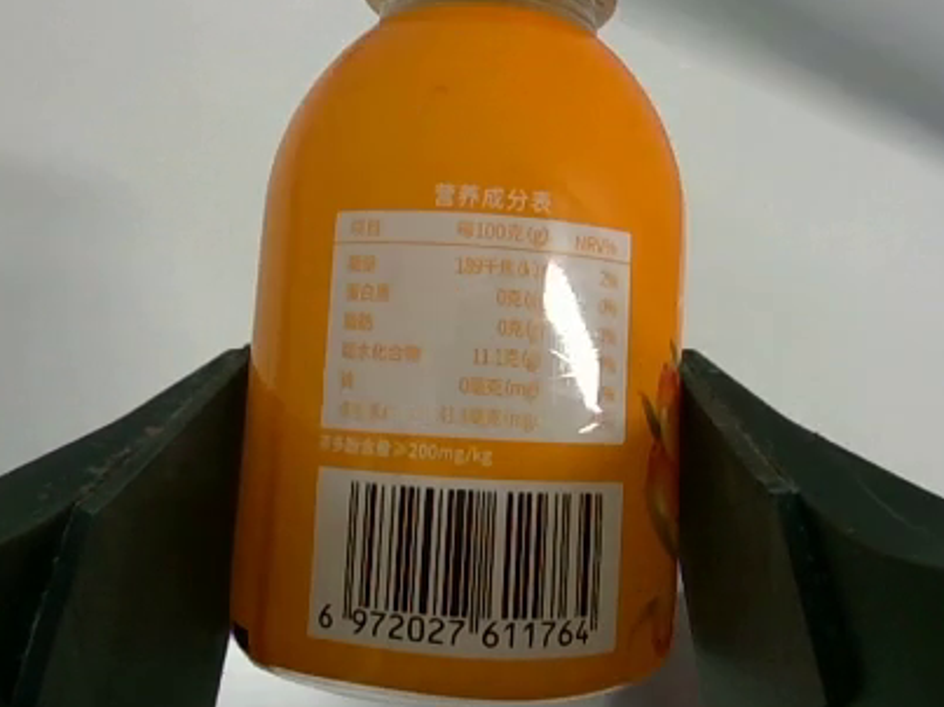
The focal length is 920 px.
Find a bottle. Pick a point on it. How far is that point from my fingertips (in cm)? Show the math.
Where the fingertips would meet: at (459, 370), depth ≈ 14.9 cm
Bottle: at (457, 534), depth ≈ 10.1 cm
Forward = object depth - fingertip depth = 10.1 - 14.9 = -4.8 cm
Right of the fingertips ≈ 0.2 cm
Down from the fingertips ≈ 1.2 cm
Distance = sqrt(forward^2 + right^2 + down^2) = sqrt((-4.8)^2 + 0.2^2 + 1.2^2) = 5.0 cm
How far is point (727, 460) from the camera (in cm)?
10.3
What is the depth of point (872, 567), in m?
0.065
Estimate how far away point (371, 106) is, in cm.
11.8
